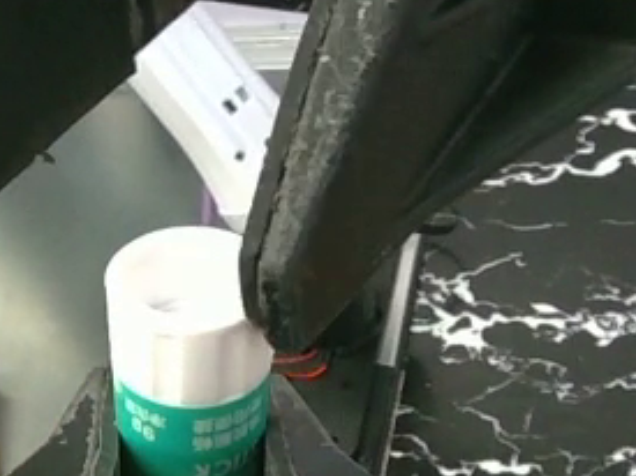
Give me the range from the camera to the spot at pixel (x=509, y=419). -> 56.9 cm.
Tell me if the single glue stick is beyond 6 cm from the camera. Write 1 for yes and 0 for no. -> 1
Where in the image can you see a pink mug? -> I can't find the pink mug in this picture.
